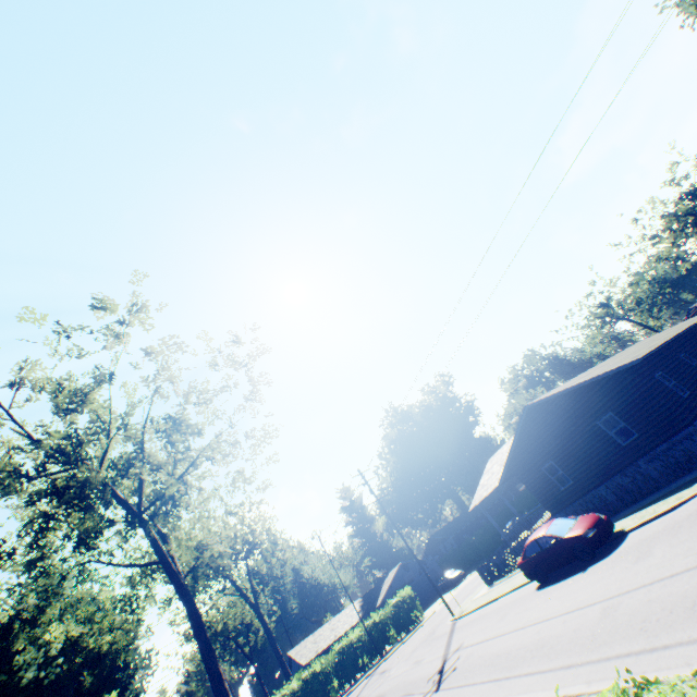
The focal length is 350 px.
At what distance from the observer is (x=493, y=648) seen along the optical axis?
13.0 m

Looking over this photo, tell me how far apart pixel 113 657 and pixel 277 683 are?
3294 cm

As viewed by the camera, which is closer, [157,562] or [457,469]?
[157,562]

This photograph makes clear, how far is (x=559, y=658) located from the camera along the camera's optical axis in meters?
8.88

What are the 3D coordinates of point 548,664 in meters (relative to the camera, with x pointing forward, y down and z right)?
(8.99, 8.16, 5.16)

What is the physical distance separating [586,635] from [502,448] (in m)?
22.3

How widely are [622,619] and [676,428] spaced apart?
1259 centimetres

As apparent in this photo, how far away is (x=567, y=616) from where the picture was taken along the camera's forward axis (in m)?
10.7

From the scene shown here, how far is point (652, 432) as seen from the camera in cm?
1742

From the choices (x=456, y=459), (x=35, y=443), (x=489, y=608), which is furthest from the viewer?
(x=456, y=459)

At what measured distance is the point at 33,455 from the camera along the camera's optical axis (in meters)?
16.8

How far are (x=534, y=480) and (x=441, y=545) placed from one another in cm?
4569

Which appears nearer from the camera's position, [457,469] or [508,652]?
[508,652]

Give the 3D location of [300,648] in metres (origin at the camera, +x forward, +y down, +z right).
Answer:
(45.78, 39.41, -6.37)

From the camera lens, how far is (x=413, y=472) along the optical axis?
71.2 m

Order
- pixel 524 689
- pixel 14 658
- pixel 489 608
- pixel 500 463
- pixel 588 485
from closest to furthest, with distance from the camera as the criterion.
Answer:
pixel 524 689 → pixel 489 608 → pixel 588 485 → pixel 500 463 → pixel 14 658

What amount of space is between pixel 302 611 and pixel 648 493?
76.9 meters

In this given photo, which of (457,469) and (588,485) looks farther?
(457,469)

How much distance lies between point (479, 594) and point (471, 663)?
1304cm

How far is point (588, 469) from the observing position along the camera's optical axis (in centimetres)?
2025

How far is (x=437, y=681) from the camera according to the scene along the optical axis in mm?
14383

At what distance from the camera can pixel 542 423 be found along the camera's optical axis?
2189cm

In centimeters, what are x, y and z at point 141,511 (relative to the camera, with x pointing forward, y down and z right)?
(1797, 839, -1070)
